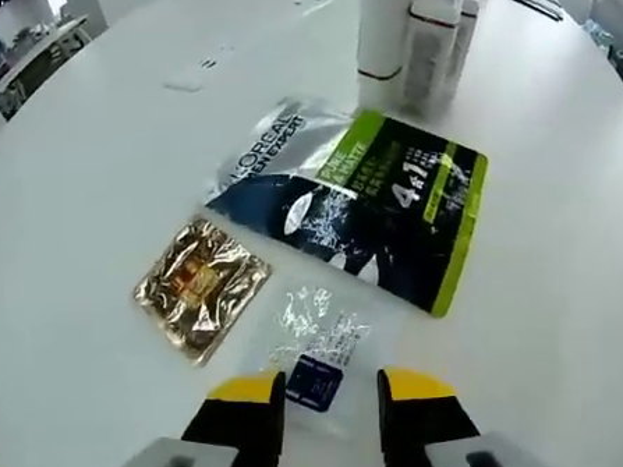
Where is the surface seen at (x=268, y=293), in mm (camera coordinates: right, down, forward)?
(-21, 29, 142)

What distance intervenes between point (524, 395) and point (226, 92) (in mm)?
298

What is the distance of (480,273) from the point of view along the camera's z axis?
13.7cm

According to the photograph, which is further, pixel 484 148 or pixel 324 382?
pixel 484 148

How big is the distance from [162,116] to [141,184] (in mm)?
77

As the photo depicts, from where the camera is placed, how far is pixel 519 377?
0.11 meters

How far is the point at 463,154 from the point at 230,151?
15.3cm

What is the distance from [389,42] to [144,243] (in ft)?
0.62

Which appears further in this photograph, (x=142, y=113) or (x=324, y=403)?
(x=142, y=113)

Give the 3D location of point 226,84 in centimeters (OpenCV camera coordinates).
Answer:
(-7.7, -13.3, 23.2)

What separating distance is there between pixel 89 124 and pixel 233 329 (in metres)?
0.28

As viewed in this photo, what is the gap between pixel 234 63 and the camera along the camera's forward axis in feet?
0.82

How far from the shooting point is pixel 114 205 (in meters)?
0.18

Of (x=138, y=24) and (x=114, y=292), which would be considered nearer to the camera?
(x=114, y=292)

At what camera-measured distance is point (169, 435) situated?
109 mm

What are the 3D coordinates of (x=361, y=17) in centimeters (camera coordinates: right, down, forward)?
(2.8, -12.7, 13.8)

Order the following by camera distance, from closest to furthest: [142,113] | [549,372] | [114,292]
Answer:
[549,372], [114,292], [142,113]

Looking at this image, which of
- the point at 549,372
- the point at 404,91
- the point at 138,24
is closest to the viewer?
the point at 549,372

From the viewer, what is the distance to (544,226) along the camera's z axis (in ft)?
0.48

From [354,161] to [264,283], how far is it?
87mm

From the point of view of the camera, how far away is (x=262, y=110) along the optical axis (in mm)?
206

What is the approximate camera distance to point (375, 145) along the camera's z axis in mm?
173

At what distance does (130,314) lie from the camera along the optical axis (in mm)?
140
